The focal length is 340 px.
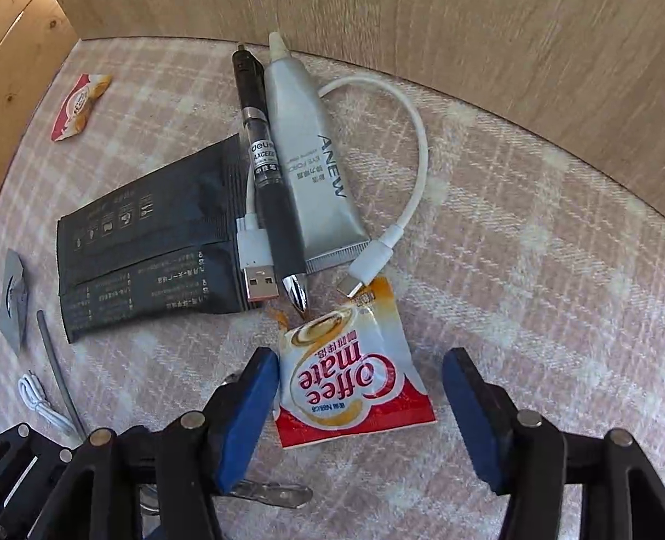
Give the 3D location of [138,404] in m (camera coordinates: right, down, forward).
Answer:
(-0.102, 0.069, 0.144)

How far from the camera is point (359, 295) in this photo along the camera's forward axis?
0.386ft

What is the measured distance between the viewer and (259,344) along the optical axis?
13.3 centimetres

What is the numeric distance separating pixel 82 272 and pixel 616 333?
10.13 inches

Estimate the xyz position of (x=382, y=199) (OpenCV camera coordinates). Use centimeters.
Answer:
(1.9, -2.8, 12.9)

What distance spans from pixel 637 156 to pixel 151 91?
0.848 feet

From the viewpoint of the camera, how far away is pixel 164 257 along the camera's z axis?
0.134 m

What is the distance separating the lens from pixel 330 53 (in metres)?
0.138

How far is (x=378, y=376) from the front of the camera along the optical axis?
0.351ft

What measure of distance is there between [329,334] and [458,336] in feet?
0.156

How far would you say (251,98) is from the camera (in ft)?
0.446

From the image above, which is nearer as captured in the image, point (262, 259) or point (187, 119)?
point (262, 259)

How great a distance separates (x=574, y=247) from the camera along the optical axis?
0.110 m

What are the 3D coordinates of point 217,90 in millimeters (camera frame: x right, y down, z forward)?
(-64, -96, 155)

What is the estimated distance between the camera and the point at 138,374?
146 mm

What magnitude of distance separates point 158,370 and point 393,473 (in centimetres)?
11.6

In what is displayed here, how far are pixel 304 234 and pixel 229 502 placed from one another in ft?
0.429

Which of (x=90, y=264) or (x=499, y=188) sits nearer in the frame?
(x=499, y=188)

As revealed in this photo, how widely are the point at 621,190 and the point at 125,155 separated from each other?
10.29 inches

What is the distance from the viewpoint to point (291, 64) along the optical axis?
0.130 metres

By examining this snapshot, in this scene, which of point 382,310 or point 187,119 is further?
point 187,119
